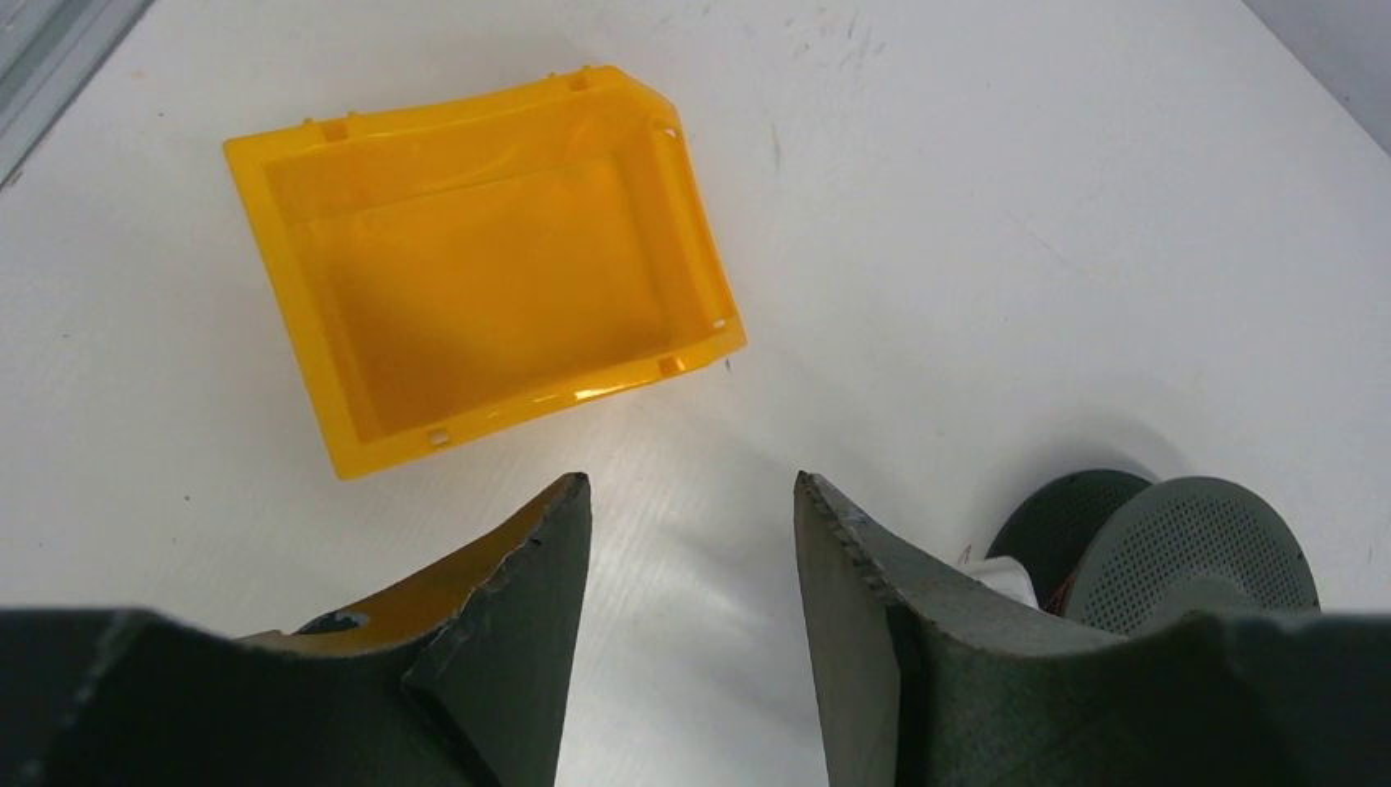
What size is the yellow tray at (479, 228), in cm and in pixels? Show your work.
Physical size ≈ 18.2 cm
Edges: (283, 311), (694, 180)
Size in the image = √((694 - 283)² + (311 - 180)²) = 431 px
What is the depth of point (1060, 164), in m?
0.446
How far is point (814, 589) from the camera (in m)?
0.123
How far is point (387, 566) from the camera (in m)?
0.317
